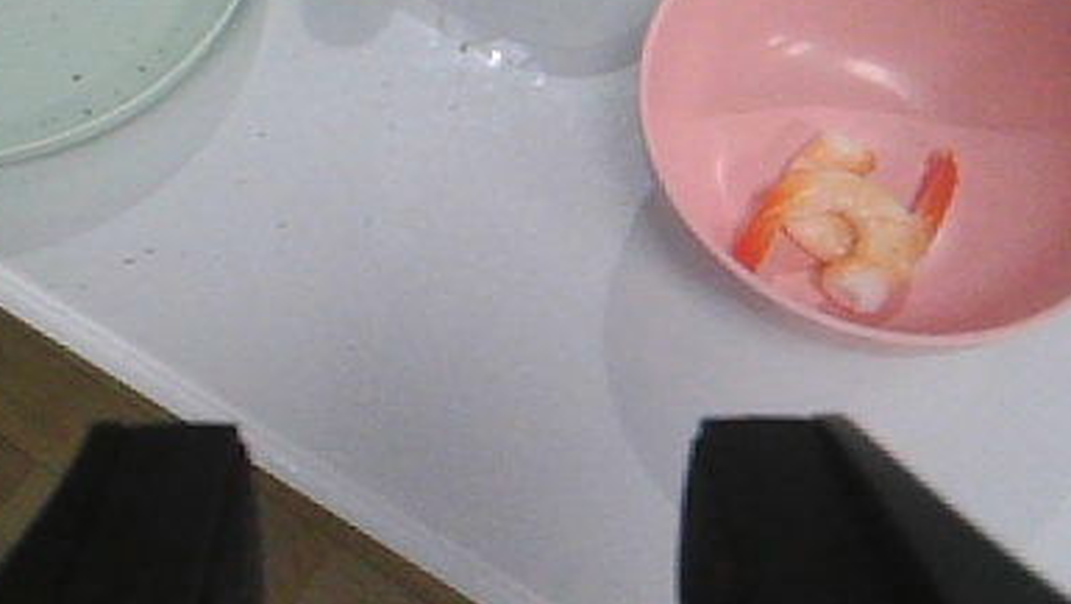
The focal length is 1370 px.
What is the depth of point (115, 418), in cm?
116.6
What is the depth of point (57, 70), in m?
0.427
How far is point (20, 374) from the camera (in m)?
1.181
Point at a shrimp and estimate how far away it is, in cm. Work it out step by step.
Position in the image: (866, 237)
Endpoints: (780, 181), (931, 245)
Size in the image = √((931 - 780)² + (245 - 181)²) = 164 px
Physical size ≈ 4.6 cm
Depth = focal length × physical size / size in the image = 1370 × 4.6 / 164 = 38.4 cm
